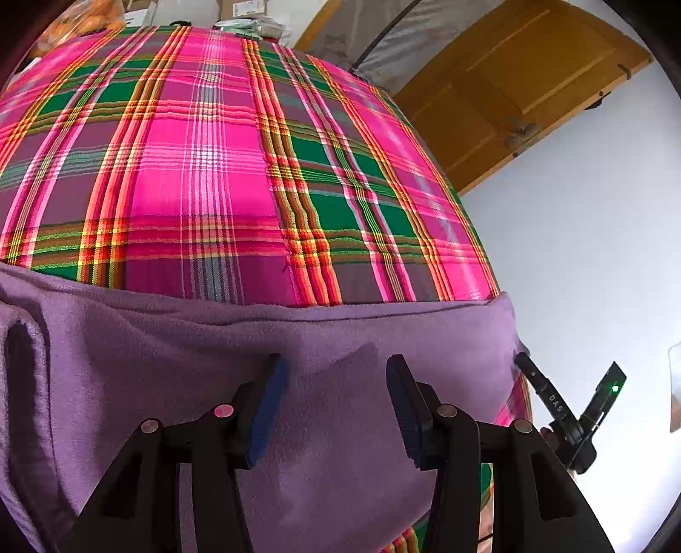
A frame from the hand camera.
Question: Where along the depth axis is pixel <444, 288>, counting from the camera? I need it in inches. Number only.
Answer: 9.8

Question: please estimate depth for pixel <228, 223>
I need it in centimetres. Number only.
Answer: 14.5

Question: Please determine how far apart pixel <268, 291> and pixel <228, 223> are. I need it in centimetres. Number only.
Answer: 5.0

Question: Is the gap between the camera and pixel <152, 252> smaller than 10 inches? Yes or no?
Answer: yes

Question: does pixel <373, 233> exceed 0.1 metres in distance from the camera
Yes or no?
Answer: yes

